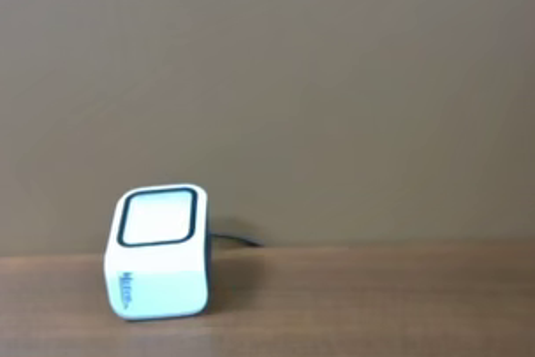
How wide does the hand have to open to take the scanner in centimeters?
9.5 cm

Tell me how far into the scene the scanner sits, measured from the camera. In centimeters, please.
50.5 cm

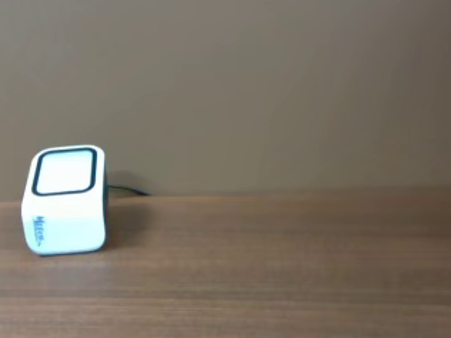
Tell me how far into the scene the scanner sits, measured from the camera. In centimeters, please.
50.3 cm

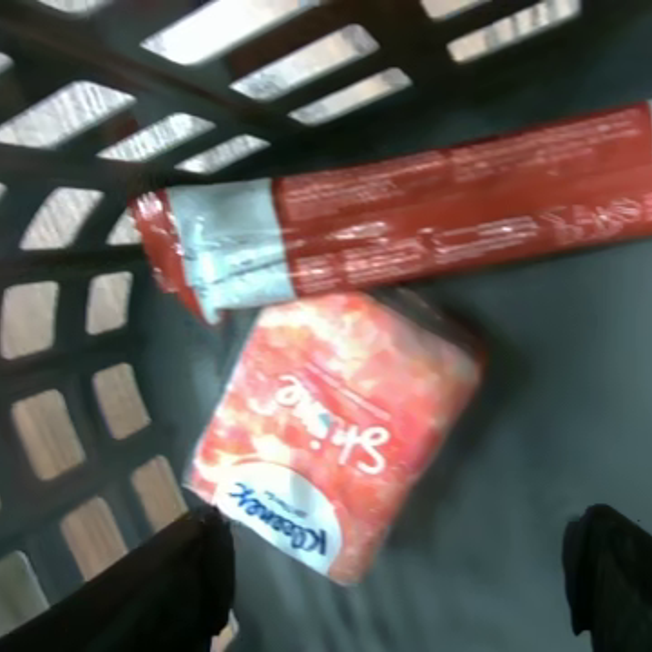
Tell me how far into the scene the long red wrapper sits, measured from the camera. In centimeters, please.
12.7 cm

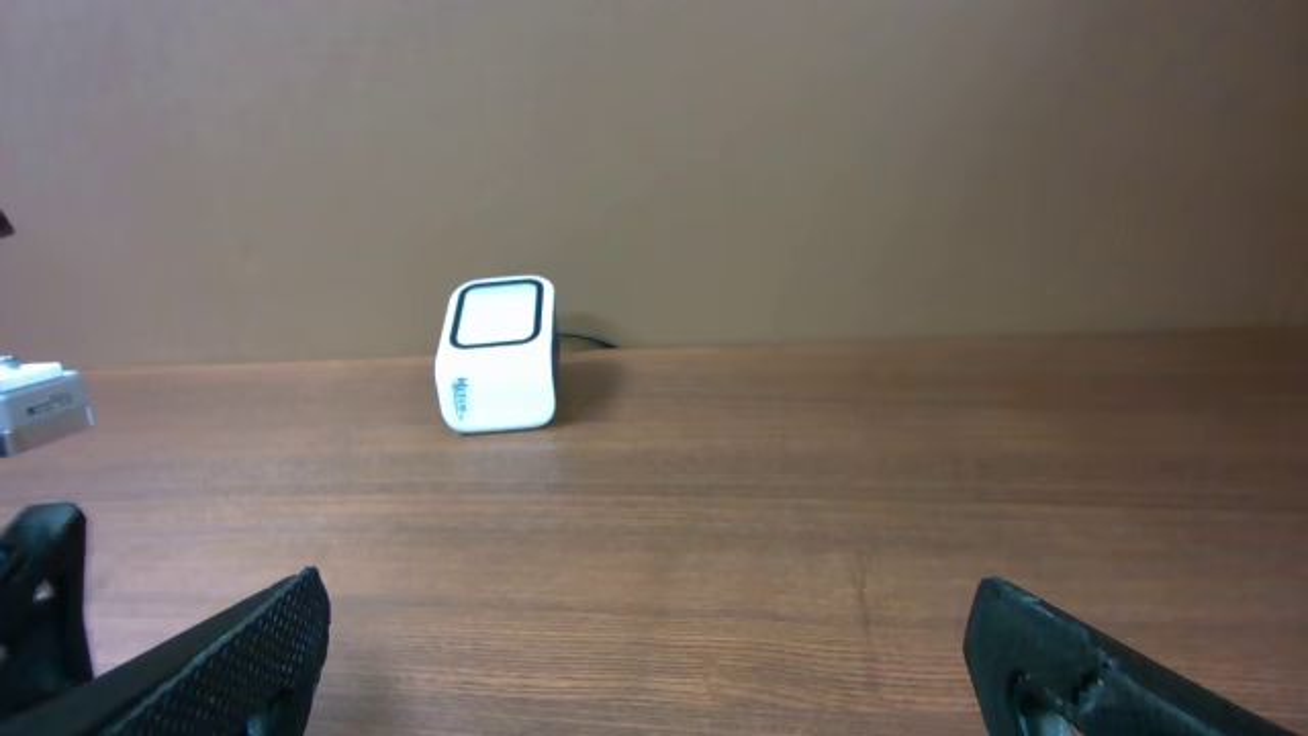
Tell me how far into the scene the white barcode scanner sits, measured from the camera. In centimeters, please.
50.4 cm

